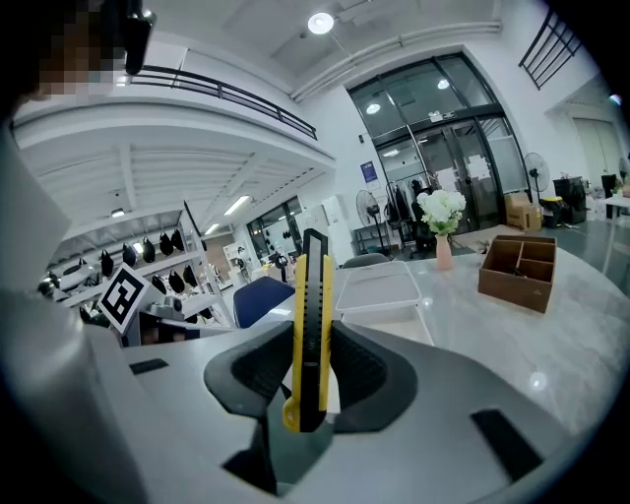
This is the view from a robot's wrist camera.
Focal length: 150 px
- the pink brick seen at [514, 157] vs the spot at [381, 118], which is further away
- not in this picture
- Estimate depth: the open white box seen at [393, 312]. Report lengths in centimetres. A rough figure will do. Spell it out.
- thirty-one centimetres
